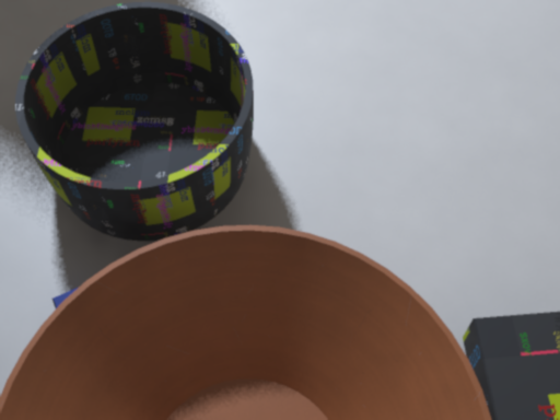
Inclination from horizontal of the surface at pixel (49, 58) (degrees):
89
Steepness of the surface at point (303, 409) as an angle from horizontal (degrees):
0
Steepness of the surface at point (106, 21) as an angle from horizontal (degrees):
90
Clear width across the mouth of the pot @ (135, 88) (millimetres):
114
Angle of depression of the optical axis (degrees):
60
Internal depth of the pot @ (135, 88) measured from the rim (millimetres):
60
